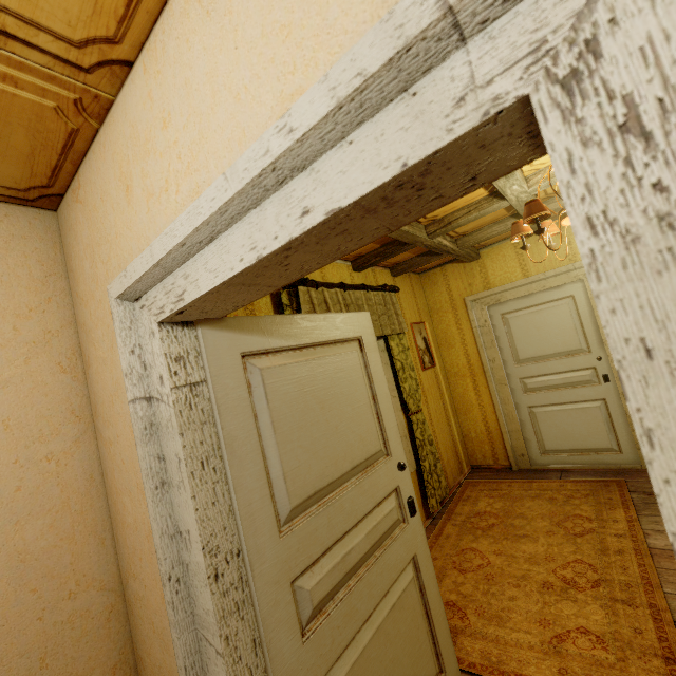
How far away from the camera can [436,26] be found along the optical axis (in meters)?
0.45

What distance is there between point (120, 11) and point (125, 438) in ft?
4.61

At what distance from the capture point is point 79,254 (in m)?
1.53

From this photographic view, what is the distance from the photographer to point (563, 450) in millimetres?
4141

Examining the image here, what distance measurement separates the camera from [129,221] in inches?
46.7

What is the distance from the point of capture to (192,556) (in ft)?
3.54

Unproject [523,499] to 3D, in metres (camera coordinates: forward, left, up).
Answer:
(3.61, -1.98, -1.72)

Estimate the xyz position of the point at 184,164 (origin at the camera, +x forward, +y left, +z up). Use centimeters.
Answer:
(94, 43, 49)

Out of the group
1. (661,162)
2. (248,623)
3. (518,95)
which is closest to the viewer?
(661,162)

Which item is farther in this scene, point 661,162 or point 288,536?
point 288,536

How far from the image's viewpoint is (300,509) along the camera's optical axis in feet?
4.38

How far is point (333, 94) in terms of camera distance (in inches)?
21.6

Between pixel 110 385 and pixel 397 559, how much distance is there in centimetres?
158

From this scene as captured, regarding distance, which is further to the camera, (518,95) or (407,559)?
(407,559)

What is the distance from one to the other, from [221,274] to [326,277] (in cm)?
245

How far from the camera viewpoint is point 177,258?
0.94 meters

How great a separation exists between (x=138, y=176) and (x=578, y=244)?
4.12ft

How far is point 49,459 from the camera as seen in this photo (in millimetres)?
1444

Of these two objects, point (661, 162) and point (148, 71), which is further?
point (148, 71)

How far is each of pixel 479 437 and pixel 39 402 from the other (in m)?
4.72

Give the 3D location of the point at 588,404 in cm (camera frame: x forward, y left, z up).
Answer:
(396, -294, -77)

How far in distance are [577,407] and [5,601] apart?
493 centimetres

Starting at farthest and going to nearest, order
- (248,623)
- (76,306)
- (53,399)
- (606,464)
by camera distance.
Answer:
(606,464) → (76,306) → (53,399) → (248,623)
